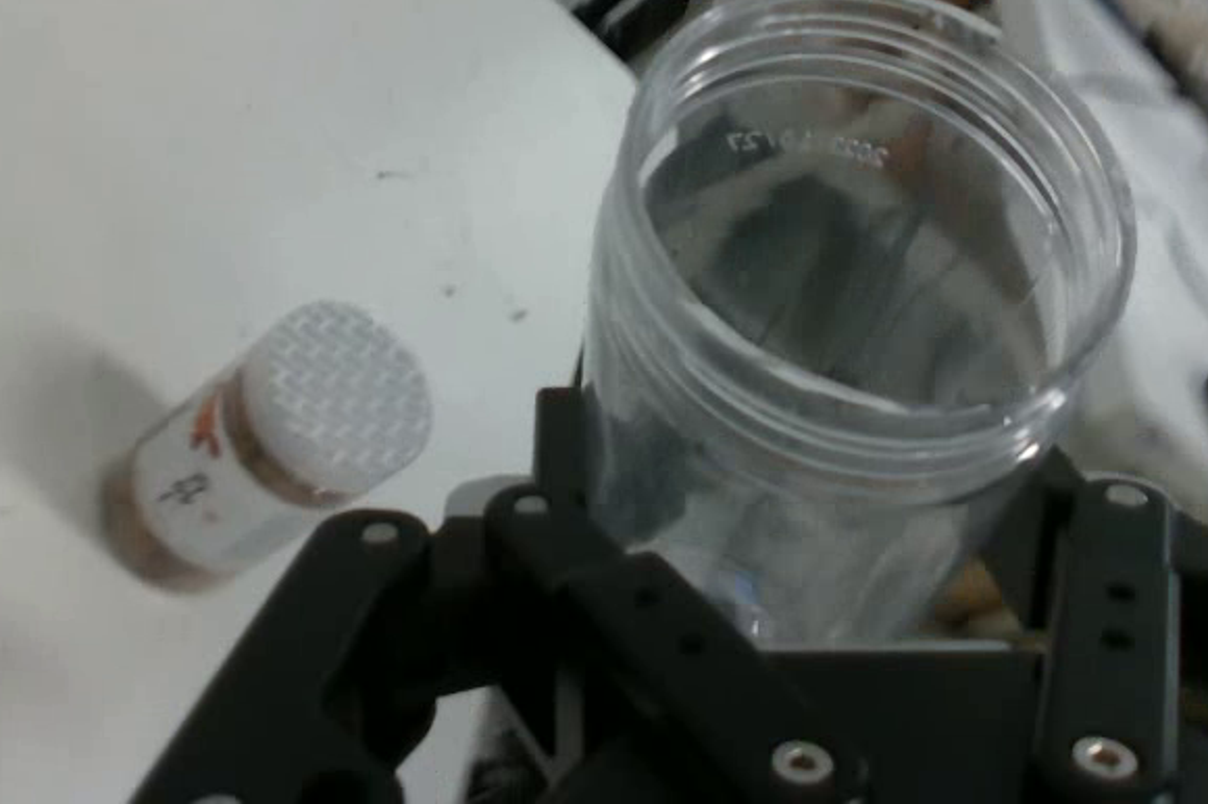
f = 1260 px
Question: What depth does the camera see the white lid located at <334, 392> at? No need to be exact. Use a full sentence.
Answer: The camera sees the white lid located at <334, 392> at a depth of 41 centimetres.

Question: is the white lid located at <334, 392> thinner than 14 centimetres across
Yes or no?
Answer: yes

